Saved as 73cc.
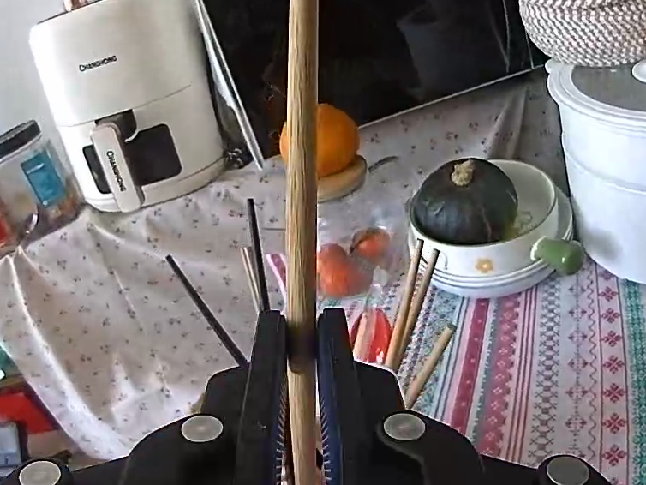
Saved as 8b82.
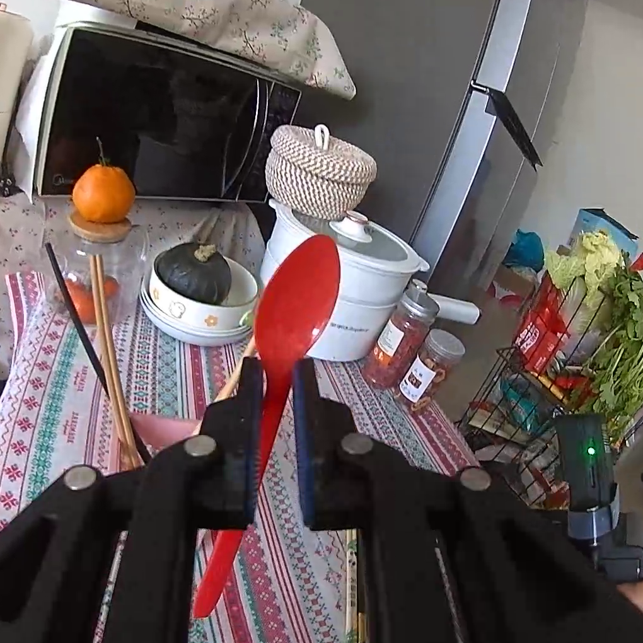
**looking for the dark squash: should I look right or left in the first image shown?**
right

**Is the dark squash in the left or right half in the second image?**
left

